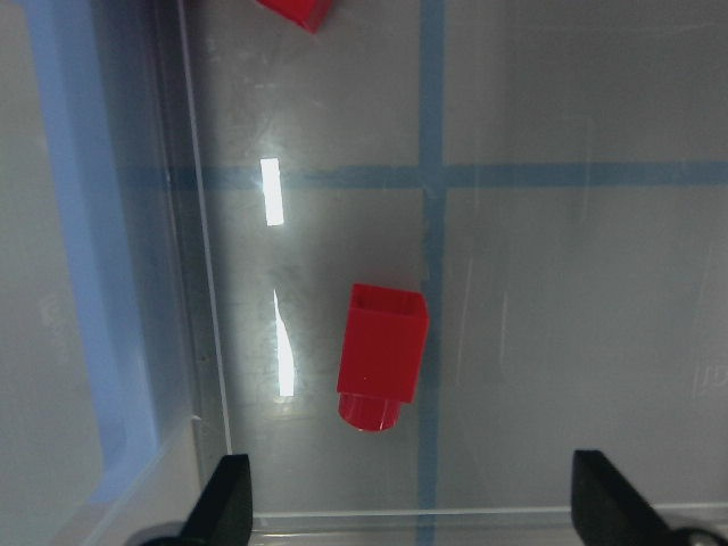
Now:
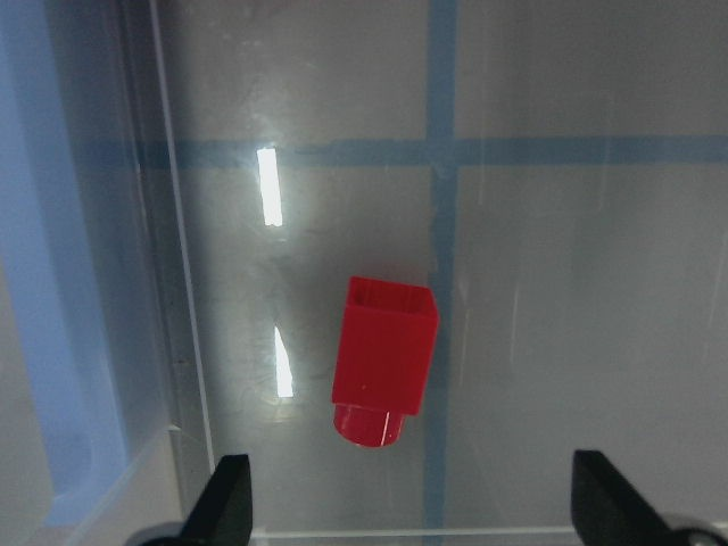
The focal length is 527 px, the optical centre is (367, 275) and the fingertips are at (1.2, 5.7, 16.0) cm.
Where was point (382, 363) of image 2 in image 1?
[380, 358]
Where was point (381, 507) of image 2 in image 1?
[379, 489]
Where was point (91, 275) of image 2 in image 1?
[132, 283]
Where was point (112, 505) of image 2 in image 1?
[144, 483]
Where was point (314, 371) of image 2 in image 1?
[321, 366]
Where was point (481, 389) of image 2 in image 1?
[470, 384]
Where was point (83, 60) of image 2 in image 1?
[128, 104]
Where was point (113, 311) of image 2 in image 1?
[148, 313]
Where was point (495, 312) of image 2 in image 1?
[482, 315]
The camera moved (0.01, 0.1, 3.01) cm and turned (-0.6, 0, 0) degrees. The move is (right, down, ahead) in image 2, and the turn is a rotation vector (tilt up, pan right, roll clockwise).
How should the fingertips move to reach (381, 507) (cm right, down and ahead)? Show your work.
Same point in image 1: (379, 489)
Lens distortion: small
Corrected for the turn = (379, 489) rotated by (0.6, 0, 0) degrees = (379, 483)
Disparity in y = 483 - 507 = -24 px
Pixels from centre = 483 - 275 = 208 px
Depth = (focal length * move down - pixels from centre * move ahead) / disparity = (527 * 0.1 - 208 * 3.01) / (-24) = (52.7 - 626.08) / (-24) = -573.38 / (-24) = 23.9 cm
Right of the camera = (x - centre x) * depth / focal length = (381 - 367) * 23.9 / 527 = 0.6 cm
Down from the camera = (y - centre y) * depth / focal length = (507 - 275) * 23.9 / 527 = 10.5 cm
Offset = (right, down, depth) - fingertips = (0.6, 10.5, 23.9) - (1.2, 5.7, 16.0) = (-0.6, 4.8, 7.9) cm
Between the fingers? no
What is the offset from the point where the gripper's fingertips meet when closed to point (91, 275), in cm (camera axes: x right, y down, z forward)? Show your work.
Same point in image 1: (132, 283)
Lens distortion: small
Corrected for the turn = (132, 283) rotated by (0.6, 0, 0) degrees = (132, 277)
Disparity in x = 132 - 91 = 41 px
Pixels from centre = 132 - 367 = -235 px
Depth = (focal length * move right - pixels from centre * move ahead) / disparity = (527 * 0.01 - (-235) * 3.01) / 41 = (5.27 - (-707.35)) / 41 = 712.62 / 41 = 17.4 cm
Right of the camera = (x - centre x) * depth / focal length = (91 - 367) * 17.4 / 527 = -9.1 cm
Down from the camera = (y - centre y) * depth / focal length = (275 - 275) * 17.4 / 527 = 0.0 cm
Offset = (right, down, depth) - fingertips = (-9.1, 0.0, 17.4) - (1.2, 5.7, 16.0) = (-10.3, -5.7, 1.4) cm
Between the fingers? no
